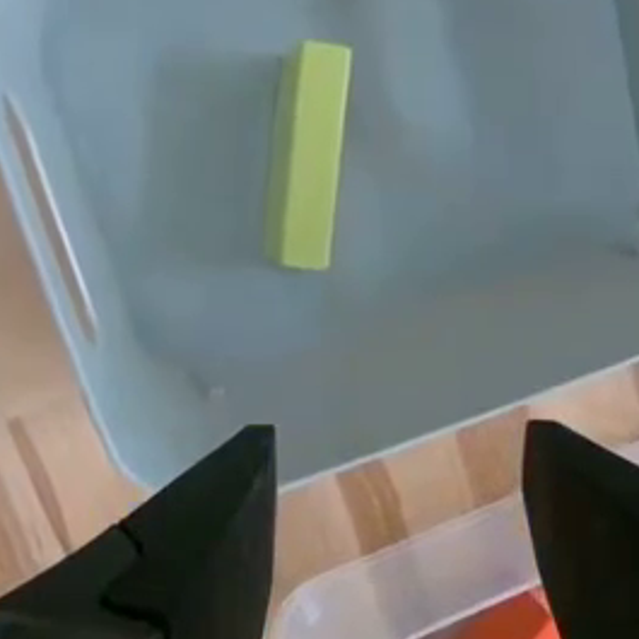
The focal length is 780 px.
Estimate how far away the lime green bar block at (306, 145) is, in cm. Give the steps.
Real span ~ 6.2 cm
Edge pixels: (295, 268), (317, 43)
Apparent span = sqrt((317 - 295)**2 + (268 - 43)**2) = 226 px
Depth = focal length * real span / apparent span = 780 * 6.2 / 226 = 21.4 cm
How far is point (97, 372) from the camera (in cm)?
17.4
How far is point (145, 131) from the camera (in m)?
0.232
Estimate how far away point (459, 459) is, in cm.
28.0
